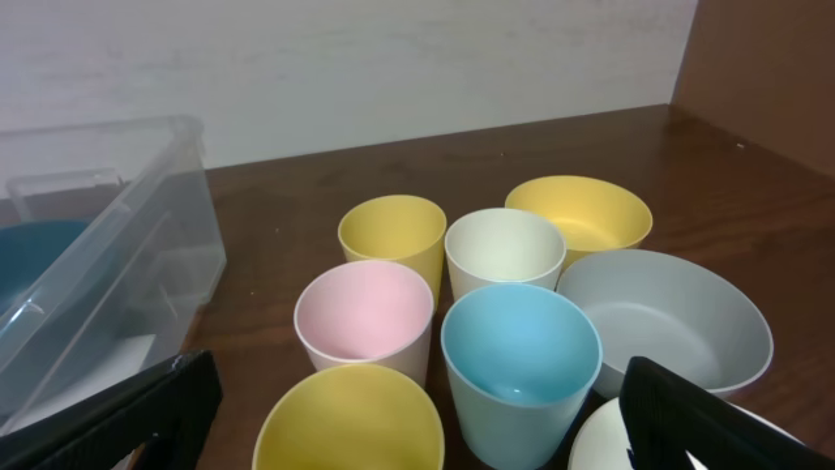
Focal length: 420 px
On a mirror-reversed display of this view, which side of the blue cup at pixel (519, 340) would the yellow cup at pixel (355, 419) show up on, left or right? right
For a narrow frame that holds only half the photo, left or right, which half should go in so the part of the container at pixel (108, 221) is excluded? right
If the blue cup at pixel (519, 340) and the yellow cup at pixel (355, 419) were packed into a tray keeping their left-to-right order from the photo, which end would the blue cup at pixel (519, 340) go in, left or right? right
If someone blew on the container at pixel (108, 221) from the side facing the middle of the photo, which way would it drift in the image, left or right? left
